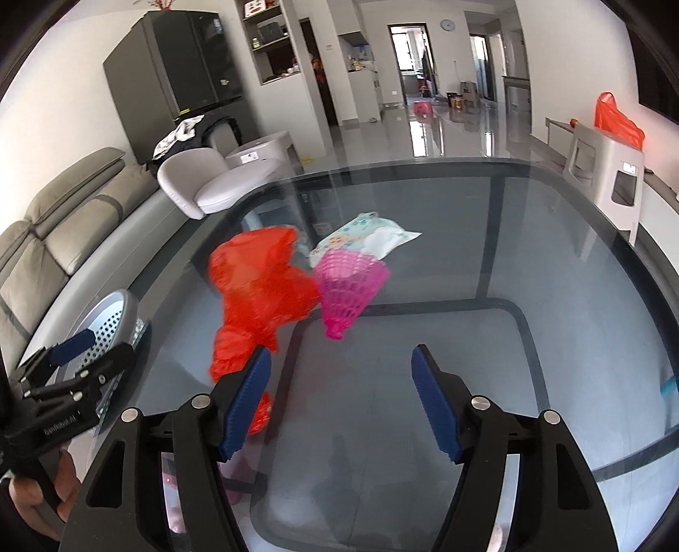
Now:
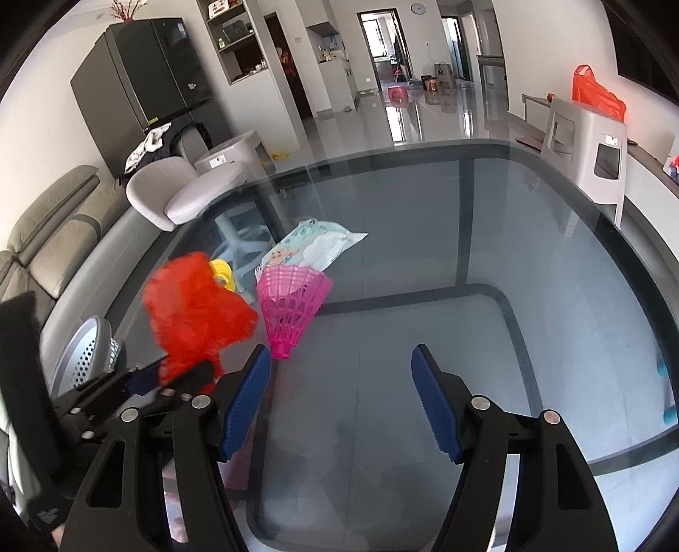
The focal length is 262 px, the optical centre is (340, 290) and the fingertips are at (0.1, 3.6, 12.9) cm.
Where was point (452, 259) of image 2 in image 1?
[474, 273]
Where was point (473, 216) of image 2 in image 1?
[499, 234]
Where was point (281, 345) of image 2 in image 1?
[336, 324]
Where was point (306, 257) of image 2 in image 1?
[366, 245]
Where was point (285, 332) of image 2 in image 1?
[342, 312]
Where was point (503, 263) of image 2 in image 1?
[521, 281]
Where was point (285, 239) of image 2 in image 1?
[344, 228]
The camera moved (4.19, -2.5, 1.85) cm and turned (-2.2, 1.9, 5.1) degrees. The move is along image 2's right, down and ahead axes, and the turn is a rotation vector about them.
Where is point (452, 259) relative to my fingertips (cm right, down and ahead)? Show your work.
Match in image 1: (474, 273)
Lens distortion: too large to triangulate
Depth by eye: about 23.9 cm
Right of the camera: about 11.0 cm
Down from the camera: about -3.0 cm
From the fingertips = (right, down, depth) - fingertips = (11.0, -3.0, 23.9) - (0.1, 3.6, 12.9) = (10.9, -6.6, 11.0) cm
Would closing now pinch that exact spot? no
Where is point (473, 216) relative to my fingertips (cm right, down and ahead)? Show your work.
Match in image 1: (499, 234)
Lens distortion: too large to triangulate
Depth by eye: about 27.6 cm
Right of the camera: about 16.1 cm
Down from the camera: about -8.8 cm
From the fingertips = (right, down, depth) - fingertips = (16.1, -8.8, 27.6) - (0.1, 3.6, 12.9) = (16.0, -12.4, 14.7) cm
Would closing now pinch that exact spot? no
